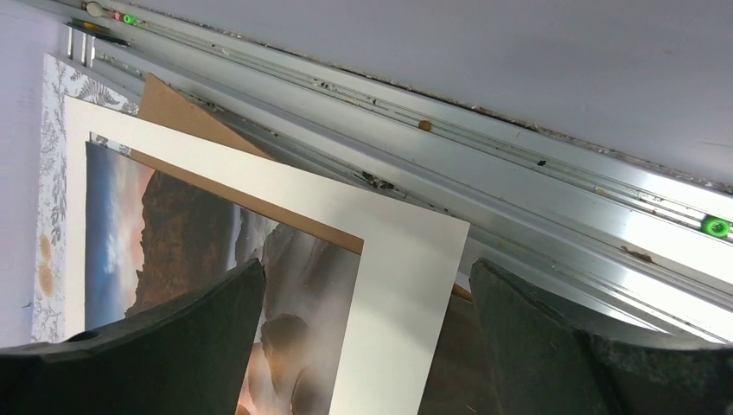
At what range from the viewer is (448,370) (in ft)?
0.583

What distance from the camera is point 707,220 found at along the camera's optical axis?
164 millimetres

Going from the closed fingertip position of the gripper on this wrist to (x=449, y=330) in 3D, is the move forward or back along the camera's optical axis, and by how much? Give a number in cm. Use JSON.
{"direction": "forward", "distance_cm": 2.6}

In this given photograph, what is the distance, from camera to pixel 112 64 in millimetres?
333

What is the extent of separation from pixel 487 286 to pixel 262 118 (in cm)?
19.8

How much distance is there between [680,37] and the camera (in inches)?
6.42

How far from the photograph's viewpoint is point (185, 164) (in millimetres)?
265

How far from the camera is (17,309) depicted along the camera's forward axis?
456 mm

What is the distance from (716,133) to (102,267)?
0.453 meters

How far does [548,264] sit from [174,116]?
260 mm

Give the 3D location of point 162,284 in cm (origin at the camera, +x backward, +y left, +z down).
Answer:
(-29.8, 16.7, 5.8)

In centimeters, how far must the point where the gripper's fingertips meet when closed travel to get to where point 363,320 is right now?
6.4

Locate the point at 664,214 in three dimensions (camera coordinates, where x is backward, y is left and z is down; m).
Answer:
(-0.171, -0.136, 0.001)

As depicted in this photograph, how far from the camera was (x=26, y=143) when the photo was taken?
1.311 ft

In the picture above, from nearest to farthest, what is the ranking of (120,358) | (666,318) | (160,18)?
(120,358)
(666,318)
(160,18)

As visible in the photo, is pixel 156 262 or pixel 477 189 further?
pixel 156 262

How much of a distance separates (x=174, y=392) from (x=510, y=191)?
181 millimetres

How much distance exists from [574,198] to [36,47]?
1.650 feet

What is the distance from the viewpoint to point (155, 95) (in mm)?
276

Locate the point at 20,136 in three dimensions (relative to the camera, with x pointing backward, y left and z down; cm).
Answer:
(-39.3, 37.2, -8.0)

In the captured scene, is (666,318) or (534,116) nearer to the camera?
(666,318)

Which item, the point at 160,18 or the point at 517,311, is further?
the point at 160,18

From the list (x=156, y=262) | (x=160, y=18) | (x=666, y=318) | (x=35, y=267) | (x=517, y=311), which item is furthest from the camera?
(x=35, y=267)

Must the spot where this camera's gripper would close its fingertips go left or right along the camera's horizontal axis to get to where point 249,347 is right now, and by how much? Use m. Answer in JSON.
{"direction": "left", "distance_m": 0.036}

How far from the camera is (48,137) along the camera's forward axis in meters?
0.385

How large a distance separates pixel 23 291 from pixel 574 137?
23.85 inches

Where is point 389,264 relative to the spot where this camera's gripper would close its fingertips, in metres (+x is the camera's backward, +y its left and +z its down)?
(-0.038, -0.010, 0.008)
